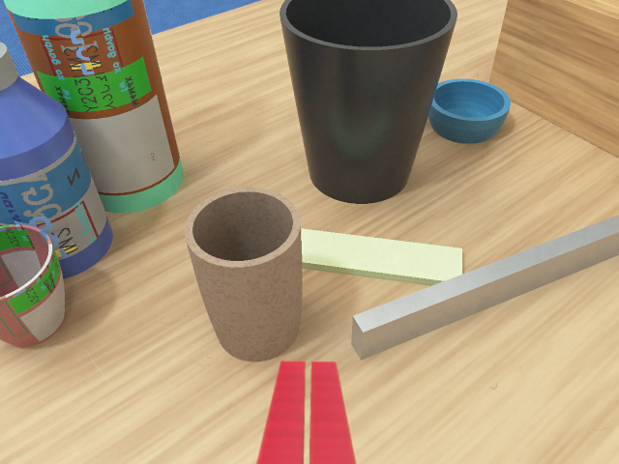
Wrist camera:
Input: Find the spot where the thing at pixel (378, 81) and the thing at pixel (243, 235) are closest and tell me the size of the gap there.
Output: around 2.9 in
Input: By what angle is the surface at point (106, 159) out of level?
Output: around 90 degrees
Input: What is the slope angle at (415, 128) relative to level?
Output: around 82 degrees
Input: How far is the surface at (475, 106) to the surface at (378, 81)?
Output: around 6.9 in
